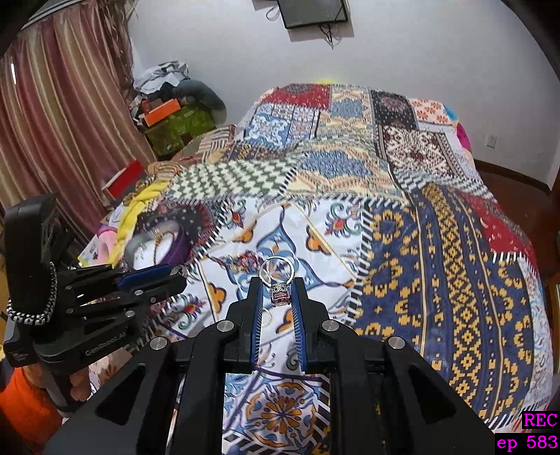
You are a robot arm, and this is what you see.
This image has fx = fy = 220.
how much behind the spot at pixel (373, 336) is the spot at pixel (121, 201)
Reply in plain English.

The spot at pixel (121, 201) sits deeper in the scene than the spot at pixel (373, 336), by 86.7 cm.

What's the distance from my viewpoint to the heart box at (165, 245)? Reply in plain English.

The range from the camera to the heart box at (165, 245) is 27.5 cm.

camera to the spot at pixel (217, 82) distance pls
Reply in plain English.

In camera coordinates, the spot at pixel (217, 82) has a depth of 138.9 cm.

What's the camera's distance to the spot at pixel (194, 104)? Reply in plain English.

The scene depth at the spot at pixel (194, 104) is 140.2 cm.

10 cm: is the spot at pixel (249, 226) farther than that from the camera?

Yes.

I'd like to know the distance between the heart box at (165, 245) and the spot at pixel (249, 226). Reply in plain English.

The 3D distance between the heart box at (165, 245) and the spot at pixel (249, 226) comes to 12.2 cm.

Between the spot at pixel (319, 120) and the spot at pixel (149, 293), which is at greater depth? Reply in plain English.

In this photo, of the spot at pixel (319, 120) and the spot at pixel (149, 293), the more distant one is the spot at pixel (319, 120).

